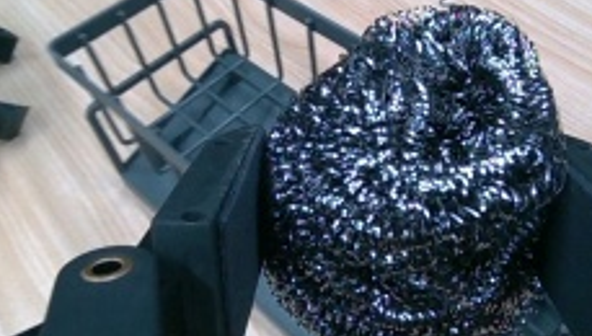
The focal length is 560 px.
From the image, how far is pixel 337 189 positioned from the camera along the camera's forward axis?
8.4 cm

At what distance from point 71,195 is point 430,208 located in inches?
11.53

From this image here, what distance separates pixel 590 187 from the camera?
76 millimetres

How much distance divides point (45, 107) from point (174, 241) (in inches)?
13.41

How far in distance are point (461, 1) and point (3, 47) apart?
0.316 m

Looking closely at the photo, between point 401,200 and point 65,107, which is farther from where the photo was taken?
point 65,107

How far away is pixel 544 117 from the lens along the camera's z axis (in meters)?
0.082

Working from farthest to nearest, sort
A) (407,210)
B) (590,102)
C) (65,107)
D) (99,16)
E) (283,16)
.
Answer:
(283,16)
(65,107)
(590,102)
(99,16)
(407,210)

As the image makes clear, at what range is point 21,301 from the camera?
295 millimetres

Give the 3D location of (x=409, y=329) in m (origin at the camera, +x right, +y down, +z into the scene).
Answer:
(0.017, 0.024, 0.083)

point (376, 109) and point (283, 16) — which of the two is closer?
point (376, 109)

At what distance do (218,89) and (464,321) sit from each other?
0.250 meters

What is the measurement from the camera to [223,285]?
0.244 ft

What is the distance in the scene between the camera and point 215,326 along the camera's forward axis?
2.97 inches

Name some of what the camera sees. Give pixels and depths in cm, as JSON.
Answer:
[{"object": "steel wool scourer", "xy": [412, 184], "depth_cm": 7.9}]

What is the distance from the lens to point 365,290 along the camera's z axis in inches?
3.25

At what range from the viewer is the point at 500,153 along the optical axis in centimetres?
7.9

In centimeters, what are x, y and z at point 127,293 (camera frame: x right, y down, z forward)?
(-1.8, 1.4, 6.4)
